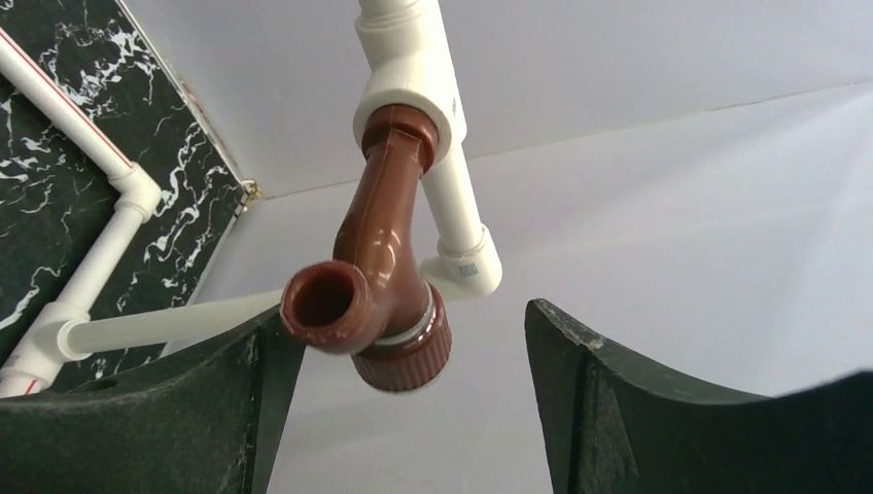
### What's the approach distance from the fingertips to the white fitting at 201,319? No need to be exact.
About 9cm.

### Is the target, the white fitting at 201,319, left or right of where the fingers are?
Left.

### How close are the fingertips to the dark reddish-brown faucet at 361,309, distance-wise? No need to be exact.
About 6cm.

